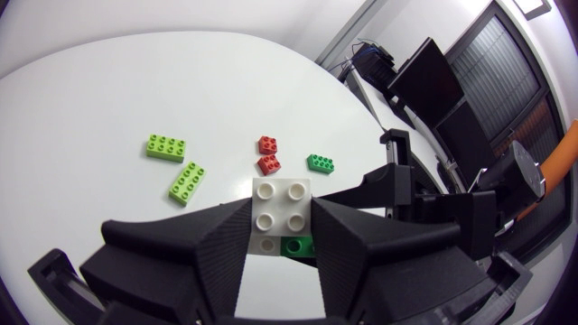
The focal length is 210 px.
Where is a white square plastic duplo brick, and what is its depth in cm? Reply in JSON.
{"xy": [282, 194], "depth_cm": 10.6}
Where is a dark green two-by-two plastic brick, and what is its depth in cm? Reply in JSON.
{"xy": [320, 163], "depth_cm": 45.5}
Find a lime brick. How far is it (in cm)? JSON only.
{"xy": [165, 148], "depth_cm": 28.4}
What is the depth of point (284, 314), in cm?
23.7
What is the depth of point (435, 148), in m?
1.523
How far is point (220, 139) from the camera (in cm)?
37.6
